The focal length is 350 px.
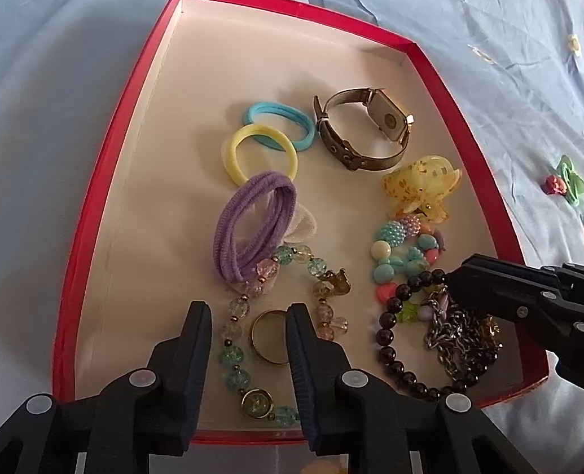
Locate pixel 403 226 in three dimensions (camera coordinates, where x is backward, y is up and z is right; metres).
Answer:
(-0.172, 0.005, 0.057)

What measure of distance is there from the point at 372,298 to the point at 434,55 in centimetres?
31.8

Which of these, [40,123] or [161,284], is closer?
[161,284]

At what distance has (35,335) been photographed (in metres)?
0.111

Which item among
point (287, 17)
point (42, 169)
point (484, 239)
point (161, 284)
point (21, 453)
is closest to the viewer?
point (21, 453)

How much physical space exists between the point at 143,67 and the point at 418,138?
0.185m

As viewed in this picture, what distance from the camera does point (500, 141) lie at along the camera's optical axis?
0.960 ft

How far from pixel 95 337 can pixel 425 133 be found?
0.242 meters

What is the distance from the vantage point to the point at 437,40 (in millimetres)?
362

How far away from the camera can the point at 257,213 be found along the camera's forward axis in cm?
14.3

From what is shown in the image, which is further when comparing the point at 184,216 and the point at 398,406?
the point at 184,216

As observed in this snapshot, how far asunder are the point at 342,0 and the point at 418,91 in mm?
208

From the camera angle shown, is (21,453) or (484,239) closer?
(21,453)

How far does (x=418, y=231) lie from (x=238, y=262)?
0.323 ft

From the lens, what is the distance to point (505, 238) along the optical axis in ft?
0.588

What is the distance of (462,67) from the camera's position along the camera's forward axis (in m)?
0.335

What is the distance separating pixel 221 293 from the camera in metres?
0.131

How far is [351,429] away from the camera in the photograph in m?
0.069

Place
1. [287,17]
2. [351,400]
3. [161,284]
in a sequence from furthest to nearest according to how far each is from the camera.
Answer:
[287,17], [161,284], [351,400]

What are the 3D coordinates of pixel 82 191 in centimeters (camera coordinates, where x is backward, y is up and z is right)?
(-15.0, 2.2, -10.4)

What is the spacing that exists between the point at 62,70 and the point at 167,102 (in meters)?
0.109

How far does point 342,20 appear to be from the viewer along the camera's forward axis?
249 millimetres

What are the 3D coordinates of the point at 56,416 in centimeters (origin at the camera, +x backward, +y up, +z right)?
(-5.8, -4.2, -5.2)
